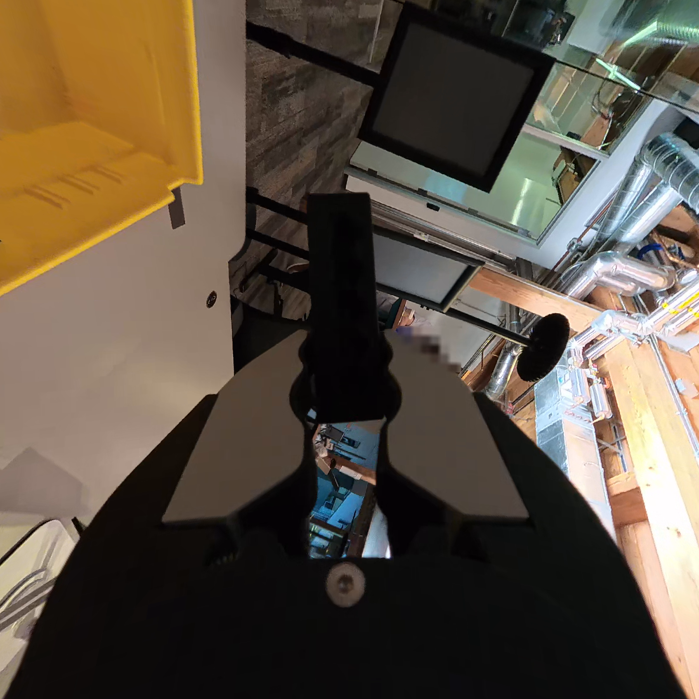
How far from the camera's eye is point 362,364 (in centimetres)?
12.3

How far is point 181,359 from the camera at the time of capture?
0.628m

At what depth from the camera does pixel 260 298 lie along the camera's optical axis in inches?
112.18

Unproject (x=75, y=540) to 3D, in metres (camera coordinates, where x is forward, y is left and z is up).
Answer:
(0.539, 0.445, -0.310)

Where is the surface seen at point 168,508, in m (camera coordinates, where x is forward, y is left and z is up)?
(0.065, 0.035, -0.031)

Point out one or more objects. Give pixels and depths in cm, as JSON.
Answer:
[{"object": "switch", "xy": [338, 274], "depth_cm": 12.3}, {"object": "yellow bin", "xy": [62, 128], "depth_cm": 24.9}]

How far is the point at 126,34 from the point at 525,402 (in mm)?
4336

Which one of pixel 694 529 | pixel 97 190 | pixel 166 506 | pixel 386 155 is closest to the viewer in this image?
pixel 166 506

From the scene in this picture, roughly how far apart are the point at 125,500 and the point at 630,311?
3.815 meters

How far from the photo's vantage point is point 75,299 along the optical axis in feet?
1.084

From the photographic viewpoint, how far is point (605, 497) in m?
2.172

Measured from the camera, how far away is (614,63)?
2.163m

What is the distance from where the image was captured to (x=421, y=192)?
3.918 m

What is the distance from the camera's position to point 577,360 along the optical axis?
2.666 metres

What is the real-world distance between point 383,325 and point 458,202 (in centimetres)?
235.1

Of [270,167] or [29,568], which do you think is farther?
[270,167]

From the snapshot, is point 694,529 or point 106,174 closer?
point 106,174

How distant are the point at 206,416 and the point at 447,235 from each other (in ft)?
15.488
